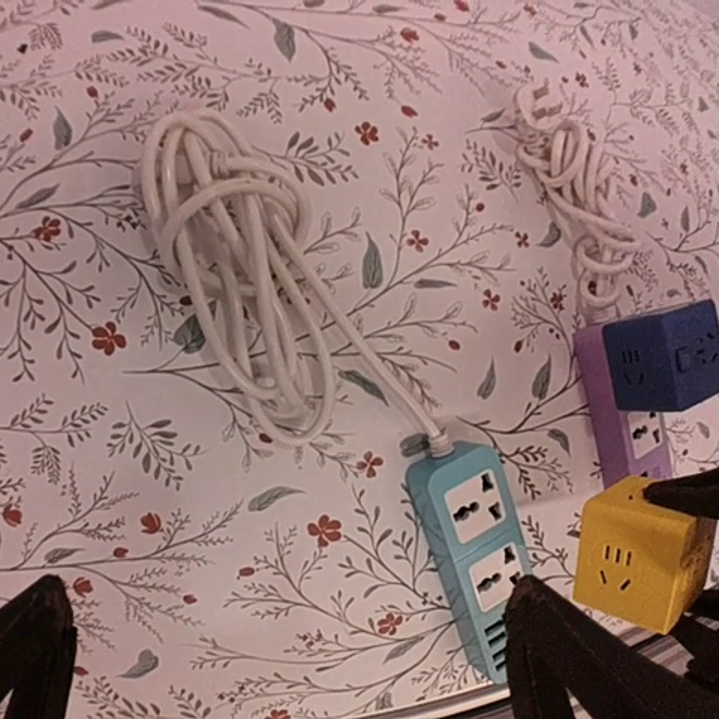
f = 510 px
How far am I from the yellow socket cube at (643, 553), measured at the fingertips?
A) 19.2 centimeters
B) 9.6 centimeters
A) 19.2 centimeters

can u tell if the purple plastic power strip at (629, 438) is left or right of gripper
A) right
B) left
A) right

How far must I push the gripper forward so the fingertips line up with the dark blue socket cube at (667, 355)?
A) 15.3 centimeters
B) 29.7 centimeters
A) 15.3 centimeters

How far must you still advance to be level with the purple plastic power strip at (629, 438)?
A) 110.9 centimeters
B) 17.9 centimeters
C) 60.3 centimeters
D) 32.8 centimeters
B) 17.9 centimeters

Find the left/right offset of the dark blue socket cube at (667, 355) relative to the tips of the gripper.
A) left: 21.7 centimeters
B) right: 21.7 centimeters
B) right: 21.7 centimeters

